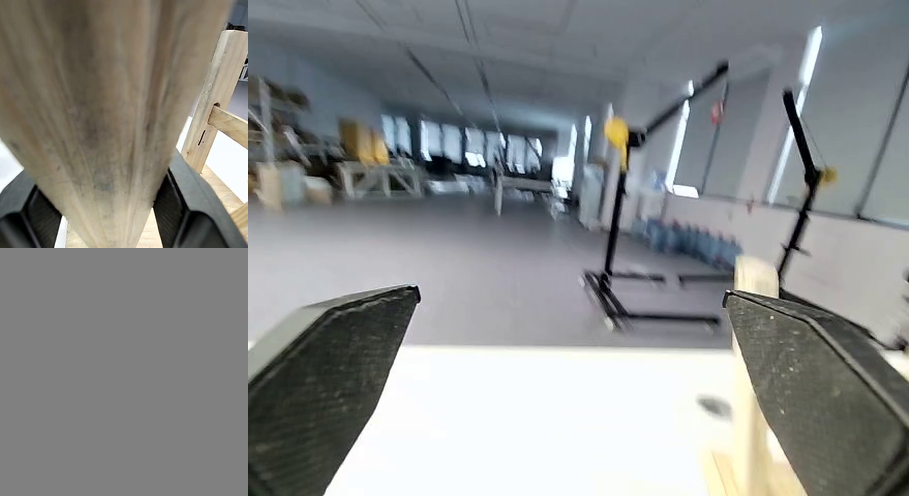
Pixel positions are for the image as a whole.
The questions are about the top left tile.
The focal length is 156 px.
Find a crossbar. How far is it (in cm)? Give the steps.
Pixel: (234, 129)
Edges: (234, 140), (246, 121)
Size in the image = sqrt((246 - 234)^2 + (140 - 121)^2) = 22 px
Physical size ≈ 2.5 cm
Depth = focal length * physical size / size in the image = 156 * 2.5 / 22 = 17.7 cm
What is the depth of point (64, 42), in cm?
3.5
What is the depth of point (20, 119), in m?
0.043
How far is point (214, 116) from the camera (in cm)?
21.1
